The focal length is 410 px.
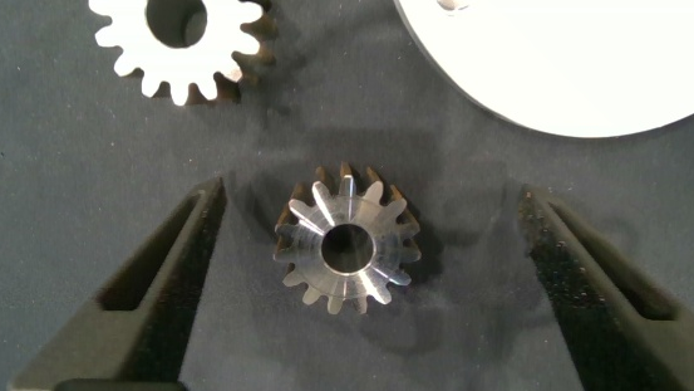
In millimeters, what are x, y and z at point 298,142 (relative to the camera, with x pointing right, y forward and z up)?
(-16, 133, 17)

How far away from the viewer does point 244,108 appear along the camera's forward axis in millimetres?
130

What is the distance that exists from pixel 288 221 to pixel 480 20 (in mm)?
80

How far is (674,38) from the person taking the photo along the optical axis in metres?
0.12

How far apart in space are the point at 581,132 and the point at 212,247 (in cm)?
11.7

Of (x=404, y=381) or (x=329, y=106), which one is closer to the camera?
(x=329, y=106)

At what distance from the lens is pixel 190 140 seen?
13.1 centimetres

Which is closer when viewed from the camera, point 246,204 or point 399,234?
point 399,234

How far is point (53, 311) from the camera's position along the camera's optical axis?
143mm

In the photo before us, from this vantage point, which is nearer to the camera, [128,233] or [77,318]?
[77,318]

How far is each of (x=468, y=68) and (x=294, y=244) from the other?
7.3cm

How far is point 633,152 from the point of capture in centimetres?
14.0

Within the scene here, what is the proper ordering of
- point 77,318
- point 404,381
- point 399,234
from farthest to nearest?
point 404,381 > point 399,234 > point 77,318

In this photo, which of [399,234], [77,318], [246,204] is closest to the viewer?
[77,318]

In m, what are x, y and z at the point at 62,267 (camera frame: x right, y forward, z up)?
(-0.101, 0.139, -0.025)

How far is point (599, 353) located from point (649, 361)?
15 mm

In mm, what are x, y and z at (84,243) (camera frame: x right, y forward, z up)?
(-91, 138, -17)

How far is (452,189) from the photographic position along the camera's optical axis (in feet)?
0.46

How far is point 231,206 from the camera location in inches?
5.40

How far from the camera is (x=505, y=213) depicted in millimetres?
143

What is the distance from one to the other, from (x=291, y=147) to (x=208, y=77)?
0.04 metres

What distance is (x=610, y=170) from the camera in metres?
0.14

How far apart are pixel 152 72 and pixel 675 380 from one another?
126 mm
